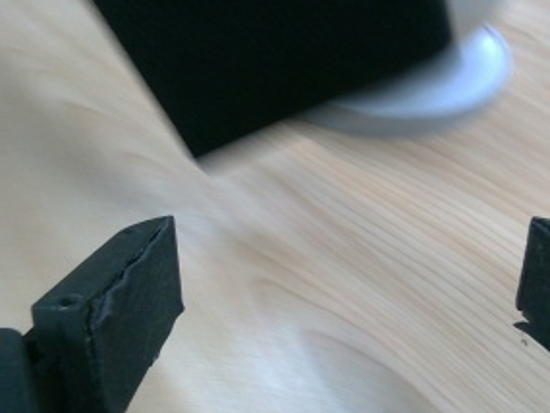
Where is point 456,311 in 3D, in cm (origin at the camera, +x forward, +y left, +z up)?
(15.4, -6.9, -4.0)

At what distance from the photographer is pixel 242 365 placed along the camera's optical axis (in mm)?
143

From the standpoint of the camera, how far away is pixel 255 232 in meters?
0.179

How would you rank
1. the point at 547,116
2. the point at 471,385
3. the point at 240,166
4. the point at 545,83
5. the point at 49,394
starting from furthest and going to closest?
the point at 545,83, the point at 547,116, the point at 240,166, the point at 471,385, the point at 49,394

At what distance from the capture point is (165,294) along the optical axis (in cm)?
9.2

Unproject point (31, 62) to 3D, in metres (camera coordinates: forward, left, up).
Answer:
(0.262, 0.143, 0.085)

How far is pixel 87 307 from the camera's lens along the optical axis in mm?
65

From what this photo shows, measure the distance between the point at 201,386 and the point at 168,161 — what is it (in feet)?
0.358

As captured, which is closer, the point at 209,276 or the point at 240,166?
the point at 209,276

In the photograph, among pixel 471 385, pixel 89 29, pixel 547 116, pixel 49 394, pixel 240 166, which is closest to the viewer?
pixel 49 394

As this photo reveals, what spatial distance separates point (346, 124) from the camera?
0.216 meters

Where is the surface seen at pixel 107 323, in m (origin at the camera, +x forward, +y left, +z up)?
(0.068, 0.026, -0.018)

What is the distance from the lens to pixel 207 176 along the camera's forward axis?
20.0cm

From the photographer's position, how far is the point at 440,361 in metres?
0.142

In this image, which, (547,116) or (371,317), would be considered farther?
(547,116)

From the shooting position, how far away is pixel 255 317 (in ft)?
0.506

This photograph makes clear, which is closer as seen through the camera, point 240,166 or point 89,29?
point 240,166

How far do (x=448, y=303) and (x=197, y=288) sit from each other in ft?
0.316

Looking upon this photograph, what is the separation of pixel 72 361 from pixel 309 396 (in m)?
0.091

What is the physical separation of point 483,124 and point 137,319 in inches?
8.39

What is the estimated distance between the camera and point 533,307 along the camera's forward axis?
3.55 inches

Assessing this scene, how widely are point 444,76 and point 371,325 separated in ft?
0.510
